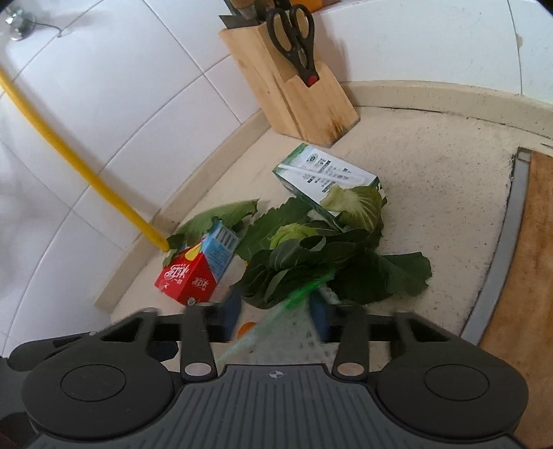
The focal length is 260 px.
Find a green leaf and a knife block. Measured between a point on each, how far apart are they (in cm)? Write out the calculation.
Green leaf: at (359, 204), depth ≈ 20.3 cm
Knife block: at (317, 114), depth ≈ 32.0 cm
Gap in the image plane ≈ 13.7 cm
Depth gap = 32.0 - 20.3 = 11.7 cm
Distance = sqrt(gap in the image plane^2 + depth gap^2) = sqrt(13.7^2 + 11.7^2) = 18.0 cm
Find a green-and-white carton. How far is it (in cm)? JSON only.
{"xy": [310, 170], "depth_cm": 26.7}
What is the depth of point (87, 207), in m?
0.346
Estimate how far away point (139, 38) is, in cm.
29.1
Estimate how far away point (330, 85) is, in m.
0.309
